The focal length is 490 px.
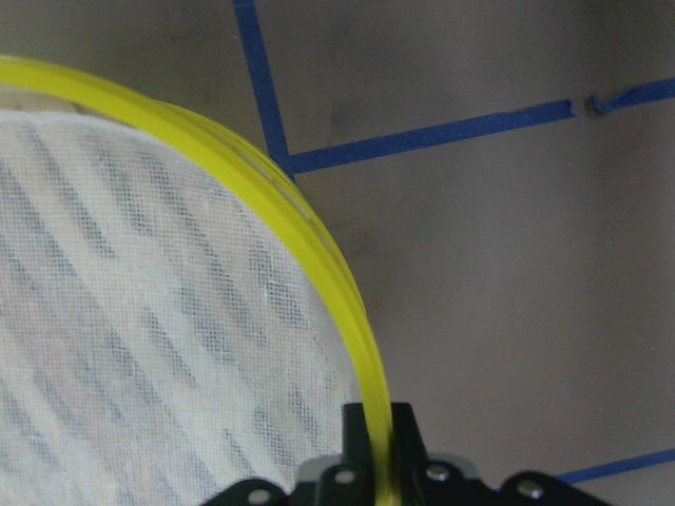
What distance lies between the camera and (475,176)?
10.26 inches

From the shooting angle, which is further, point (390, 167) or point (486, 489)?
point (390, 167)

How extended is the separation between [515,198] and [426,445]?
0.162 meters

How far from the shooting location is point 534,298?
11.20 inches

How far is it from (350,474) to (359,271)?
6.44 inches

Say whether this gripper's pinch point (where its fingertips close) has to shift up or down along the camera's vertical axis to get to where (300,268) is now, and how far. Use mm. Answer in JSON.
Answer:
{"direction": "up", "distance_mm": 54}

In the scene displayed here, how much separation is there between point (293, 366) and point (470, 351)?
163mm

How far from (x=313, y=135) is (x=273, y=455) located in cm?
15.3

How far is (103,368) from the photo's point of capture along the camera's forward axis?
0.549 ft

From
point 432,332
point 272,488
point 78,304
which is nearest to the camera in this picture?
point 272,488

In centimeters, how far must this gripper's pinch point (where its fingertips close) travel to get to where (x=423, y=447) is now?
3.4

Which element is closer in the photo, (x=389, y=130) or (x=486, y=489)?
(x=486, y=489)

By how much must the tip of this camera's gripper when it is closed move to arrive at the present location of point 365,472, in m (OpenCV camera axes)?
(-0.006, -0.007, -0.044)

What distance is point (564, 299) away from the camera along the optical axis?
286 mm

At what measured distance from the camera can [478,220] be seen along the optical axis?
0.268m

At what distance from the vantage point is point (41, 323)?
0.162m

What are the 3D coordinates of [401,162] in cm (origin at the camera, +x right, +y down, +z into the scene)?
(3.0, -4.6, 25.5)

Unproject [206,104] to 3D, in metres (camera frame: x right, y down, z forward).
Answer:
(-0.068, -0.071, 0.239)

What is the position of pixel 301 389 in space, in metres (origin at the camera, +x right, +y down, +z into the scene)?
(-0.014, 0.046, 0.159)

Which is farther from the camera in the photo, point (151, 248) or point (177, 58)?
point (177, 58)

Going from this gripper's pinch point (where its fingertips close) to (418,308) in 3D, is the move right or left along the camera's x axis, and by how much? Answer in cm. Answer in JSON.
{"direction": "right", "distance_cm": 3.2}

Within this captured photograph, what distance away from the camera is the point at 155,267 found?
157 millimetres

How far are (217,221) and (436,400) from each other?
0.669 feet

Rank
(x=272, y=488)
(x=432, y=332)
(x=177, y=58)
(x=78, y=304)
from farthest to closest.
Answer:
(x=432, y=332), (x=177, y=58), (x=78, y=304), (x=272, y=488)

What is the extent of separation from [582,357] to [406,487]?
8.68 inches

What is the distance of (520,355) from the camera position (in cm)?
29.5

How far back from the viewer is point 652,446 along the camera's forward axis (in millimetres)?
323
